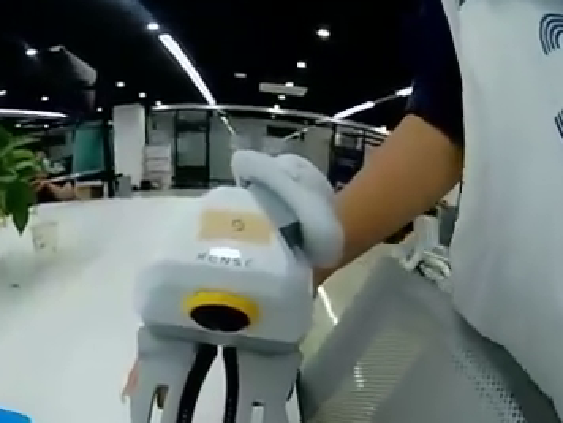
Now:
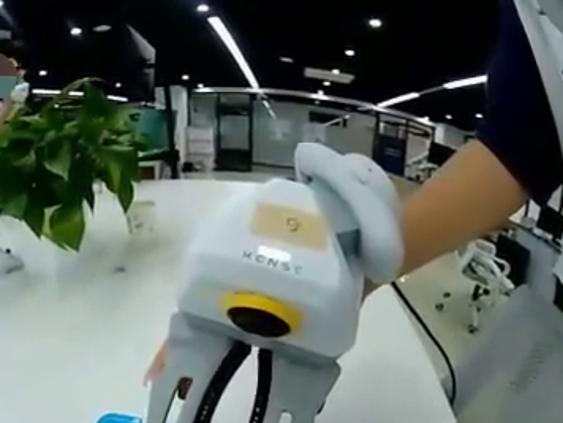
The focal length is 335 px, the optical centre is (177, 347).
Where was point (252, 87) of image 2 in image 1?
[209, 104]
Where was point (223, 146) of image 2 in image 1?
[180, 163]
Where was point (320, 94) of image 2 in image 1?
[276, 108]
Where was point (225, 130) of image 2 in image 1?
[182, 147]
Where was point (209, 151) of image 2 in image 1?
[166, 168]
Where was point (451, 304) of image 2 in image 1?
hidden
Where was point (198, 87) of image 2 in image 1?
[156, 105]
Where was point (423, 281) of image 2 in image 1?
hidden
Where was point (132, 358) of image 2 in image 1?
out of view
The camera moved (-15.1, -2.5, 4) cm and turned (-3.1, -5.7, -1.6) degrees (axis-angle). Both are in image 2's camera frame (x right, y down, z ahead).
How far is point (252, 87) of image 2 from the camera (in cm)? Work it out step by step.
In image 1: (209, 104)
Lens distortion: too large to triangulate
Depth by eye ≈ 467.1 cm
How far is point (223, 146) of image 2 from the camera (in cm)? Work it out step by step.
In image 1: (180, 163)
Lens distortion: too large to triangulate
Depth by eye ≈ 555.2 cm
